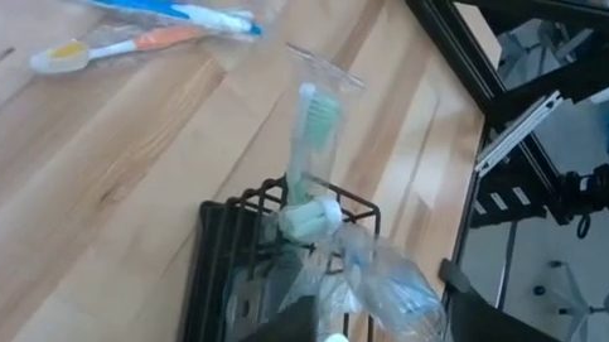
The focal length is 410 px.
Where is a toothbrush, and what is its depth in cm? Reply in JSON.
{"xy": [64, 58], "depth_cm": 23.0}
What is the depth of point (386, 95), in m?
0.463
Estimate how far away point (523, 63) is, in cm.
281.2
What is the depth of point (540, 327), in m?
2.526
